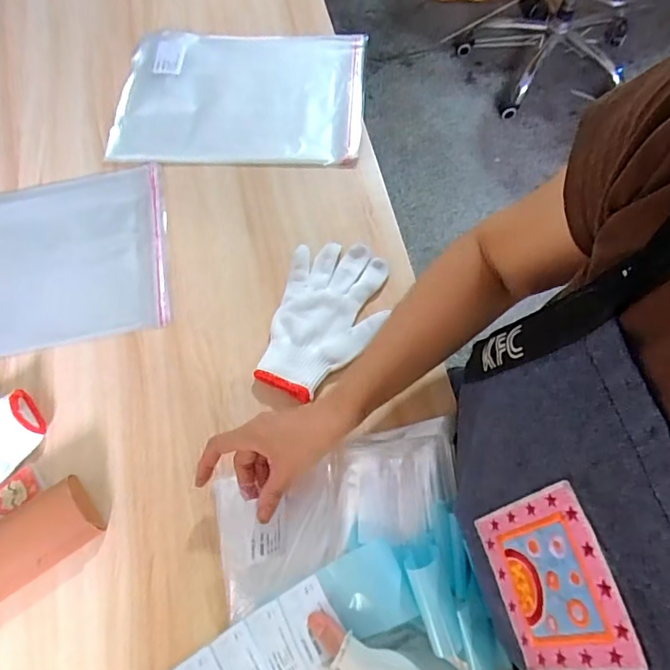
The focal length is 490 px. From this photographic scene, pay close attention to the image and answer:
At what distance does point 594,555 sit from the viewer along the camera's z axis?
229mm

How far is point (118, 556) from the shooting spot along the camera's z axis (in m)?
0.47

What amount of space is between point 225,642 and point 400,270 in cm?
41.4

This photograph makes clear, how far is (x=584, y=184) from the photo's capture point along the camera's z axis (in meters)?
0.29

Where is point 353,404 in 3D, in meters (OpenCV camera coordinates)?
(0.016, 0.062, 0.430)

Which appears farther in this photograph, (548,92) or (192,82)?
(548,92)

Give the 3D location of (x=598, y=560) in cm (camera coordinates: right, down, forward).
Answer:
(12.3, 10.6, 22.8)

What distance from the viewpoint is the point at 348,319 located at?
0.55 meters

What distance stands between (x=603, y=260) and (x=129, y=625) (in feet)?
1.61

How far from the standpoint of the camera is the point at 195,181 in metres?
0.64

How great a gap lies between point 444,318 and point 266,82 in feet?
1.54

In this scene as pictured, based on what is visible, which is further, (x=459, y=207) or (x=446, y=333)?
(x=459, y=207)

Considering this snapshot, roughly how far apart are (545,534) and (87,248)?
59.2 cm

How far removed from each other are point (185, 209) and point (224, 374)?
232 millimetres

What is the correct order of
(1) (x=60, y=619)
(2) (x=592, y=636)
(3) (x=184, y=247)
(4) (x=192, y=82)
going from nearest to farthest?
(2) (x=592, y=636) → (1) (x=60, y=619) → (3) (x=184, y=247) → (4) (x=192, y=82)

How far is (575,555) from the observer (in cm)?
23.8

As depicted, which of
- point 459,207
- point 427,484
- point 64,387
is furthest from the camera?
point 459,207

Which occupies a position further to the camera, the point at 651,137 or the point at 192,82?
the point at 192,82

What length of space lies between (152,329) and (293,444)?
24.1cm

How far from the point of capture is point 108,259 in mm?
599

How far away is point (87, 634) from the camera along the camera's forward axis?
0.45m

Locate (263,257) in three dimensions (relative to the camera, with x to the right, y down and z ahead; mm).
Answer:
(-88, -95, 599)

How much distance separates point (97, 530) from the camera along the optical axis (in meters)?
0.47
